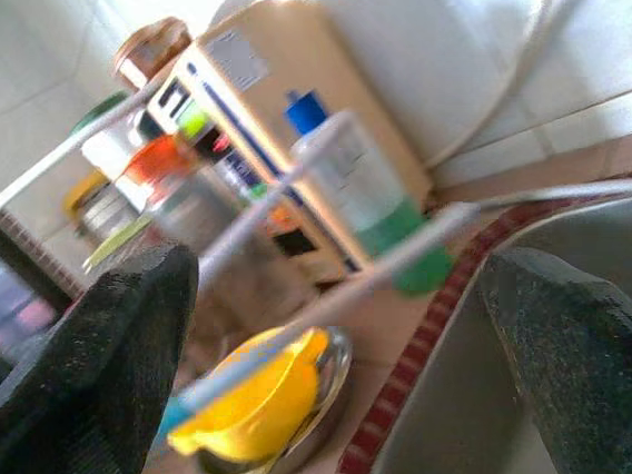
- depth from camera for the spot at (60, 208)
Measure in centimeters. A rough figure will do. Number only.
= 83
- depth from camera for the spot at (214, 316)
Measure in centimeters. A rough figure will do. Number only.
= 49
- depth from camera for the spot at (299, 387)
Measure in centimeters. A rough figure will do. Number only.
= 32
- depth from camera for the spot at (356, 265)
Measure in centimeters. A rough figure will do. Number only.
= 43
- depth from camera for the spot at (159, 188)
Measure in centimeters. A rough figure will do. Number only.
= 43
